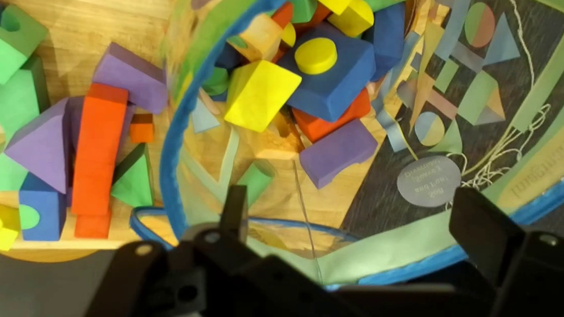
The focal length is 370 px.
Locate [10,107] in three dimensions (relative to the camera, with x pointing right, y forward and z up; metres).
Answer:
(-0.270, 0.371, 0.050)

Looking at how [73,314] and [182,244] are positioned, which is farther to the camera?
[73,314]

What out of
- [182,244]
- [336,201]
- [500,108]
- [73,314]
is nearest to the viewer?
[182,244]

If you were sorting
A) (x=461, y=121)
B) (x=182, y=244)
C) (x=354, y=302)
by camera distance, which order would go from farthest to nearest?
(x=461, y=121) → (x=182, y=244) → (x=354, y=302)

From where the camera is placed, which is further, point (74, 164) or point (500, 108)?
point (74, 164)

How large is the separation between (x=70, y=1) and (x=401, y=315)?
40.0 cm

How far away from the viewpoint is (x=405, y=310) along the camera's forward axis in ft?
0.29

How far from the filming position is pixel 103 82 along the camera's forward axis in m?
0.38

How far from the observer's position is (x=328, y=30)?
14.87 inches

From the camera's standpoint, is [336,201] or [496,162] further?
[336,201]

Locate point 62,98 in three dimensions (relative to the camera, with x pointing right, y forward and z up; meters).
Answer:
(-0.238, 0.405, 0.065)

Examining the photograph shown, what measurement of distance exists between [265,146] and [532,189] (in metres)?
0.23

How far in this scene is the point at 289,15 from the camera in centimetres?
33.7

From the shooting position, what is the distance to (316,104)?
349 mm

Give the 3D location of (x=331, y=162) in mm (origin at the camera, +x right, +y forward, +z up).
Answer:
(52, 396, -5)

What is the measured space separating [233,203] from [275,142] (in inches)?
9.92

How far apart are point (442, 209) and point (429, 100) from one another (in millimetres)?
127

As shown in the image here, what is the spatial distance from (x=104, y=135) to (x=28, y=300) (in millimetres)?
1902

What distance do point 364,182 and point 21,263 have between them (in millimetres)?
1737

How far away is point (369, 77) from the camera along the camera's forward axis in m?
0.37

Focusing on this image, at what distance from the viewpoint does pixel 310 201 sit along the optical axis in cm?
60.1

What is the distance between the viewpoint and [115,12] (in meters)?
0.37

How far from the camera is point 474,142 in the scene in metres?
0.35
